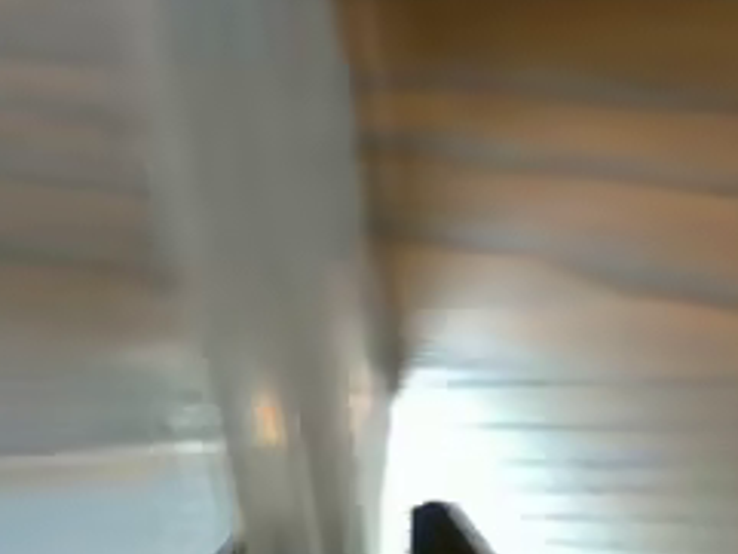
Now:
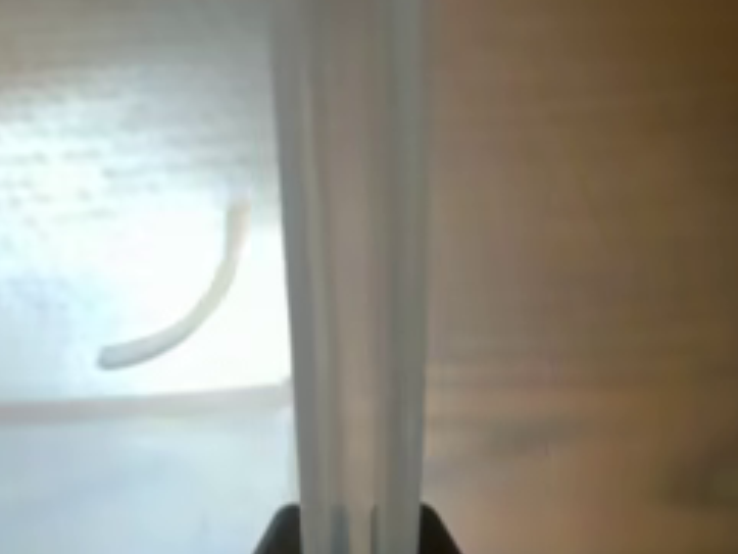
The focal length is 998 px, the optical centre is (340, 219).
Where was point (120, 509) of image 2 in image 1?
out of view
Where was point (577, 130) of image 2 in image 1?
out of view
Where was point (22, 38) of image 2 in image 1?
out of view
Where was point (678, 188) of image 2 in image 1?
out of view
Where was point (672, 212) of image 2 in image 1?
out of view
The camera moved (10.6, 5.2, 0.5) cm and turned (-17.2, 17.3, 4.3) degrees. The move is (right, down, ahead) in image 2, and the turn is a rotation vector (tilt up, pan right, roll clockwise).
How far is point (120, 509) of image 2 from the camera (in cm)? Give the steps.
In image 1: out of view, so can't triangulate
Depth ≈ 27.2 cm
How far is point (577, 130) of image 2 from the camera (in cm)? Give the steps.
In image 1: out of view, so can't triangulate
Depth ≈ 22.9 cm
